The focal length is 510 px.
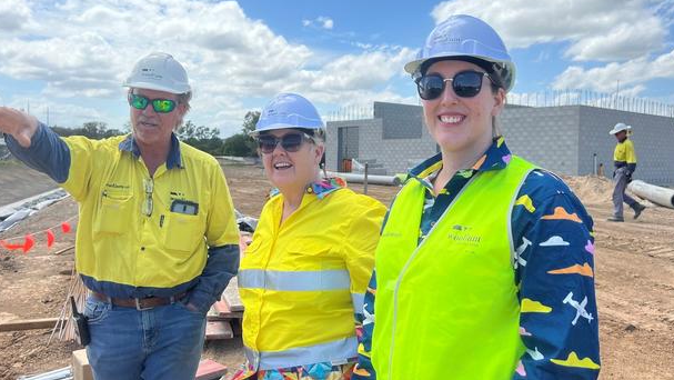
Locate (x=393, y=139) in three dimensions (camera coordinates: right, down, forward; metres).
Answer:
(4.24, -3.79, 38.09)

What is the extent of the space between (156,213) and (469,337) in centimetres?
169

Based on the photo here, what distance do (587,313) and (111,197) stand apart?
208cm

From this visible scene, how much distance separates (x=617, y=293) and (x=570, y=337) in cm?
660

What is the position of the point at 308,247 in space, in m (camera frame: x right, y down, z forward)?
(-0.13, 0.26, 2.27)

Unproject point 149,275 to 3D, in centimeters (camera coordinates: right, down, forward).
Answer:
(-87, 39, 235)

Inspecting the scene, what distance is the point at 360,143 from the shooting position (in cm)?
4094

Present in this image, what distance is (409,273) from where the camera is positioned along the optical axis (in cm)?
144

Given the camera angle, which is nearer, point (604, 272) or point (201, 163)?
point (201, 163)

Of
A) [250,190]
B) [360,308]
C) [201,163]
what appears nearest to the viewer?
[360,308]

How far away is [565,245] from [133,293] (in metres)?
1.92

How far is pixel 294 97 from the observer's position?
8.13ft

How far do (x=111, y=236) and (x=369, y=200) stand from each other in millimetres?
1230

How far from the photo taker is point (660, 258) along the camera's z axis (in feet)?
28.9

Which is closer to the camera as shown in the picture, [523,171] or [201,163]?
[523,171]

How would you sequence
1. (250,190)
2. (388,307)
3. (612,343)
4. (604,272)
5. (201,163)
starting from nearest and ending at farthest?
(388,307) < (201,163) < (612,343) < (604,272) < (250,190)

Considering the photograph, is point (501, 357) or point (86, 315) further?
point (86, 315)

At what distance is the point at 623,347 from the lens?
5.03m

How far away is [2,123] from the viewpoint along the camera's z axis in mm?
2019

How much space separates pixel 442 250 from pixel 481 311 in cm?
18

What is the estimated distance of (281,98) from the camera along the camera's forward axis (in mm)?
2483

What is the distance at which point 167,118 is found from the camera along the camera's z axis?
8.28ft

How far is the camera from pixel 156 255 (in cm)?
239
